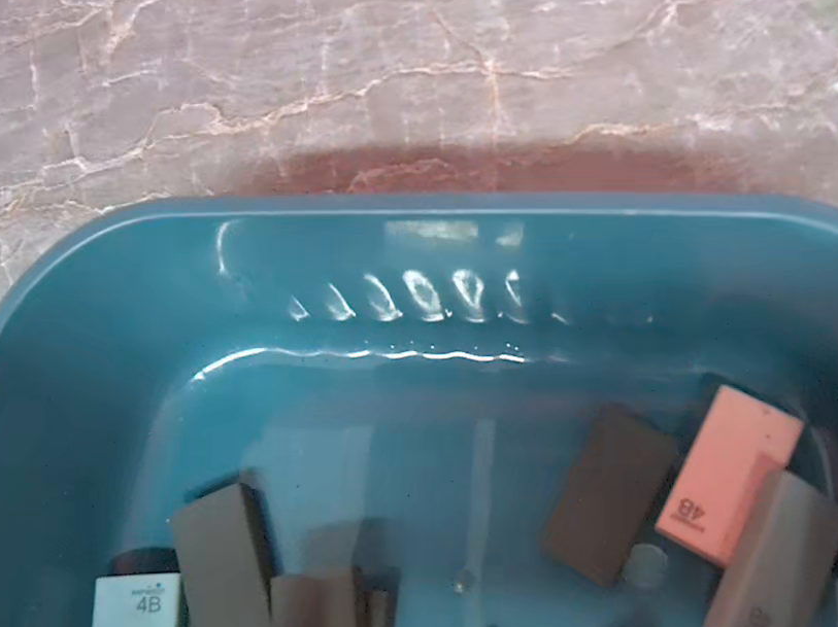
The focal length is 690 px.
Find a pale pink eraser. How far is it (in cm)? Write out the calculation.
Position in the image: (746, 436)
Edge pixels: (694, 550), (764, 403)
Span in the image = sqrt((764 - 694)**2 + (550 - 403)**2) = 163 px
Physical span ~ 4.4 cm
Distance = focal length * physical span / span in the image = 690 * 4.4 / 163 = 18.6 cm
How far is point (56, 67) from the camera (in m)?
0.298
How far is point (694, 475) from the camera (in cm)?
19.6
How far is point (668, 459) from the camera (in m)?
0.199
